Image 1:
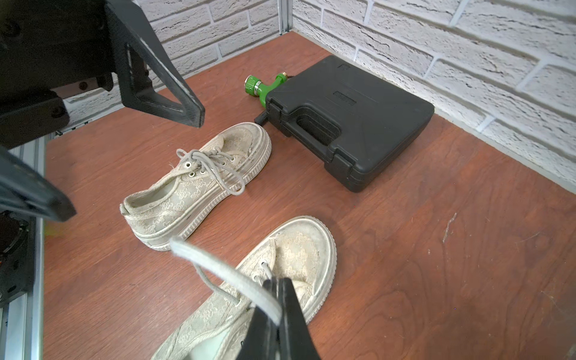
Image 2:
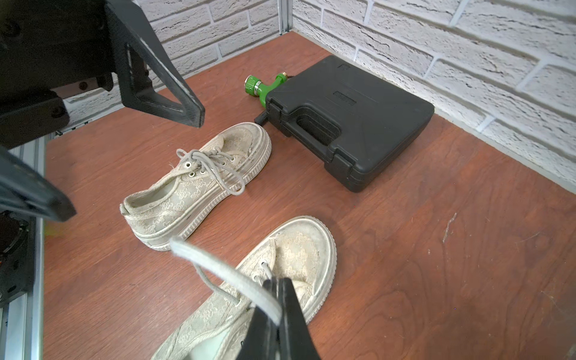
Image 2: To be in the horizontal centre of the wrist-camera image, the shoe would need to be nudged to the right.
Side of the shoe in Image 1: left.
